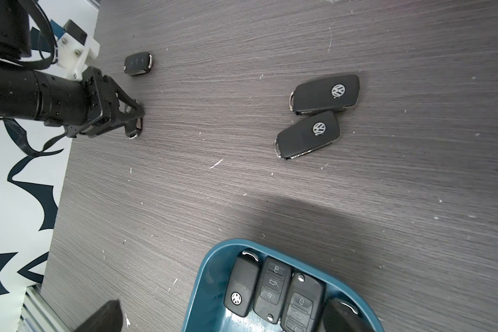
Input: Grasp planning: width of the black car key located at [329, 93] in centimetres?
Output: 3.4
Input: How much distance separates the camera from the black car key located at [329, 93] in centimetres?
Output: 22.4
